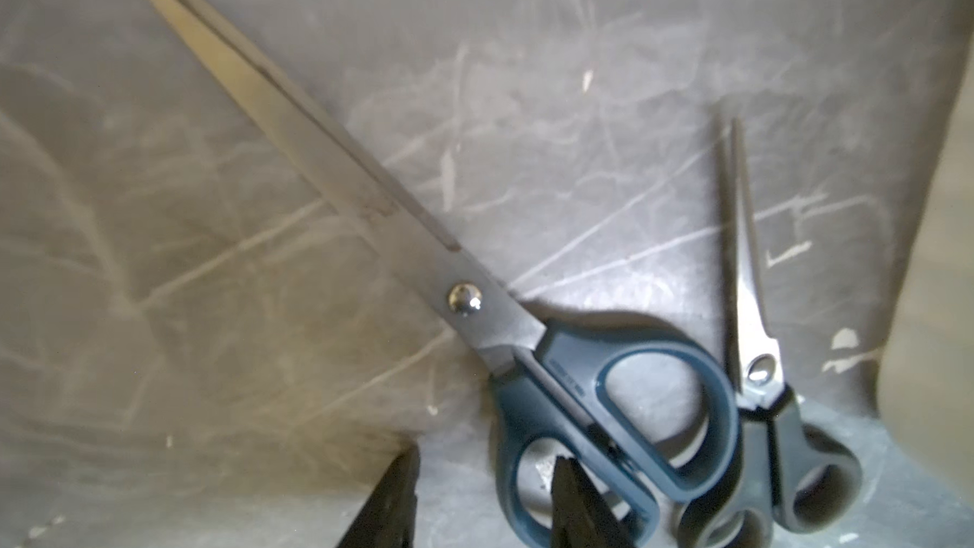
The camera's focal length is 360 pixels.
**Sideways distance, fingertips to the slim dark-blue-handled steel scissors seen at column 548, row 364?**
right 0.6 inches

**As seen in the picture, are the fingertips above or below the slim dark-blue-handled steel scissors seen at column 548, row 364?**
below

